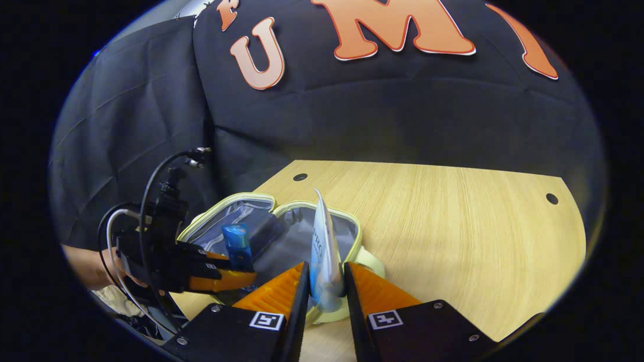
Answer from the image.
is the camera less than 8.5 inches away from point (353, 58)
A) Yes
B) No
B)
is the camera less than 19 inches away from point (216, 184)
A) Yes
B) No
B)
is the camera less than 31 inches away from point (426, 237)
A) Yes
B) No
A)
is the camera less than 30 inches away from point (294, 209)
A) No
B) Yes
B)
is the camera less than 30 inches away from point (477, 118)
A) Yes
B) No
A)
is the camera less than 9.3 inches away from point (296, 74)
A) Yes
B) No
B)
